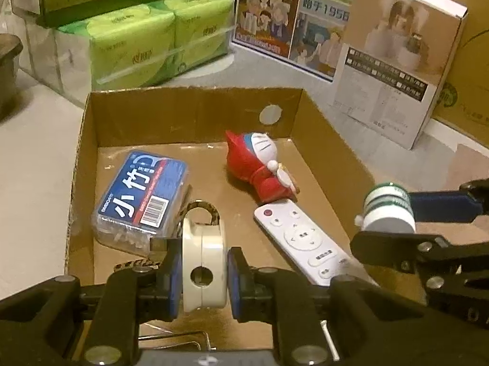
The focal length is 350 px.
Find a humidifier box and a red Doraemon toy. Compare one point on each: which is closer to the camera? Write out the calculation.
Humidifier box: pixel (401, 38), depth ≈ 33.3 cm
Red Doraemon toy: pixel (252, 153), depth ≈ 28.6 cm
Compare the depths: 28.6 < 33.3
Closer to the camera: red Doraemon toy
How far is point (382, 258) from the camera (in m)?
0.155
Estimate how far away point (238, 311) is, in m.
0.100
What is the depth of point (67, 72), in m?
0.378
